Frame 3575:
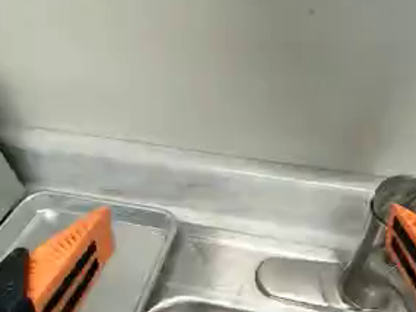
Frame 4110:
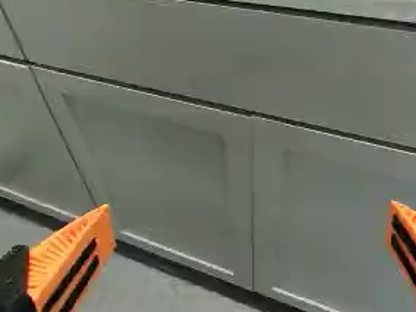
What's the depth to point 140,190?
approximately 81.8 cm

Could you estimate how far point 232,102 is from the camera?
approximately 52.2 cm

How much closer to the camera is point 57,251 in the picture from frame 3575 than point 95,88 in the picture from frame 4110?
49.6 cm

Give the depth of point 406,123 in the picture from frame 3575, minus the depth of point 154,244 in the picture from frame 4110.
-62.1 cm

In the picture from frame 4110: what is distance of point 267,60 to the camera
approximately 44.8 cm

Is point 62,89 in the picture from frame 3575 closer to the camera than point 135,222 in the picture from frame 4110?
yes

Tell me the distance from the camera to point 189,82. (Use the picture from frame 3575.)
approximately 40.7 cm

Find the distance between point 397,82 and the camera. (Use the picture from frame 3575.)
approximately 33.3 cm

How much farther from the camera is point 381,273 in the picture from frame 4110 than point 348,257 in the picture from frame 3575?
19.3 cm

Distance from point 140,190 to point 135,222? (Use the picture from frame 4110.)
approximately 16.8 cm

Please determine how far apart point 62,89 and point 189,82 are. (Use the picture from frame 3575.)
approximately 17.9 cm

